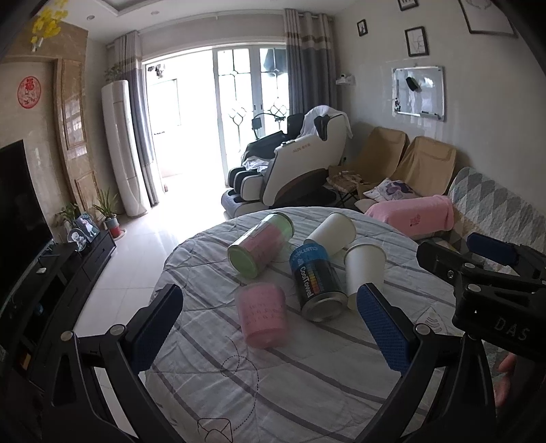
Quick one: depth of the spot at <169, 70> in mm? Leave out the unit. 2160
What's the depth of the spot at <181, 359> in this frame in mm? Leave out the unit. 209
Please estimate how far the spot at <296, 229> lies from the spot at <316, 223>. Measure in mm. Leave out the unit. 56
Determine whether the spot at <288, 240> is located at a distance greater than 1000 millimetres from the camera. Nope.
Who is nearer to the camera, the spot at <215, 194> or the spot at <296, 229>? spot at <296, 229>
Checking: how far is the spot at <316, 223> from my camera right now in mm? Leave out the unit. 488
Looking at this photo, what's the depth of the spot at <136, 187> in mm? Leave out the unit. 2147
